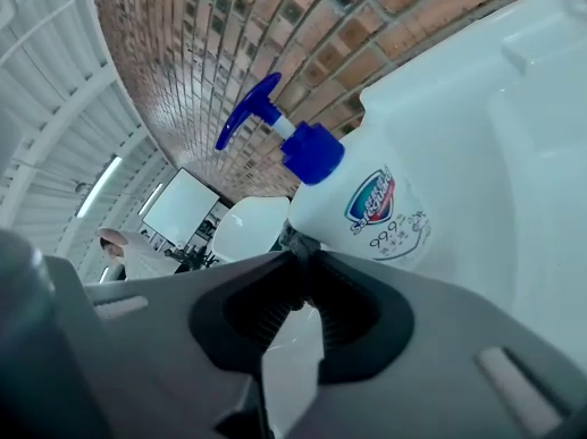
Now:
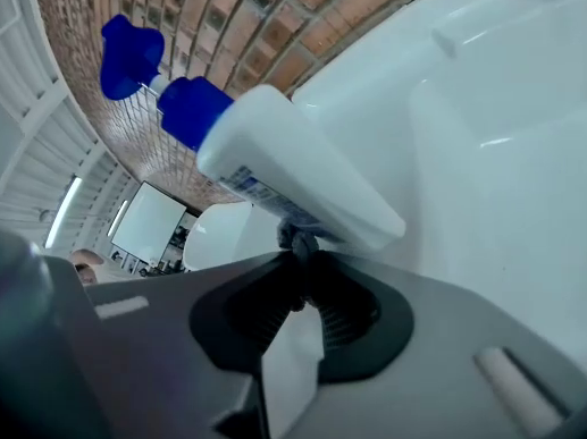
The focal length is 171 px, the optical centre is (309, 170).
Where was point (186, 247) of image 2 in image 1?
[216, 234]
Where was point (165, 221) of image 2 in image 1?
[196, 207]
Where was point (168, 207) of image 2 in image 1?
[202, 194]
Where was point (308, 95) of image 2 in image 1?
[378, 96]
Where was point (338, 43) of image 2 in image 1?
[413, 48]
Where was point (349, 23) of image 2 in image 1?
[425, 30]
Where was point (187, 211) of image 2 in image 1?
[220, 200]
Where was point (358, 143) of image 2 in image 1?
[439, 141]
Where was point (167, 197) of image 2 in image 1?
[202, 185]
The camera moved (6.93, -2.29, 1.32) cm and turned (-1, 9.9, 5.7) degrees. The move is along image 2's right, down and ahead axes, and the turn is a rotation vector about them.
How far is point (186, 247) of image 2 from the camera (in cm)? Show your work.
Same point in image 1: (216, 234)
Lens distortion: too large to triangulate
Estimated depth: about 133.5 cm
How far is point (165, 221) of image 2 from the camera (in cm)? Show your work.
Same point in image 1: (196, 207)
Lens distortion: too large to triangulate
Estimated depth: about 212.3 cm
